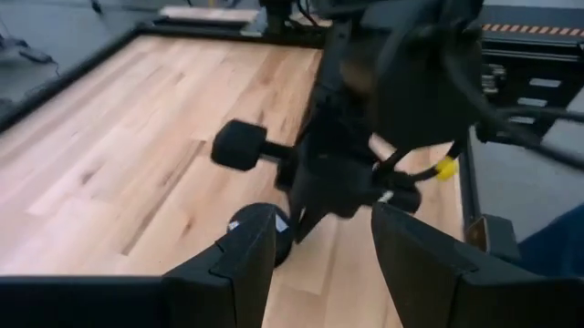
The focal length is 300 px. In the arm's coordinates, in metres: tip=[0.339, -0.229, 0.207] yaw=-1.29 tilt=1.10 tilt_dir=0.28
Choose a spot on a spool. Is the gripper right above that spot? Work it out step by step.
Spool: at (283, 239)
Going straight down, the gripper lands: below the image
Gap right in the image ~ -0.021 m
Gap up in the image ~ 0.090 m
Image right, in the arm's axes = (cos(yaw), sin(yaw)) = (cos(-1.29), sin(-1.29)) = (0.277, -0.961)
Image up, in the arm's axes = (-sin(yaw), cos(yaw)) = (0.961, 0.277)
Move = gap right * image right + gap up * image up = -0.021 * (0.277, -0.961) + 0.090 * (0.961, 0.277) = (0.081, 0.045) m
Goal = tip + move = (0.339, -0.229) + (0.081, 0.045) = (0.420, -0.184) m
Distance to move = sqrt(0.081**2 + 0.045**2) = 0.093 m
Lined up (within 0.02 m)? 0.093 >= 0.02, so no
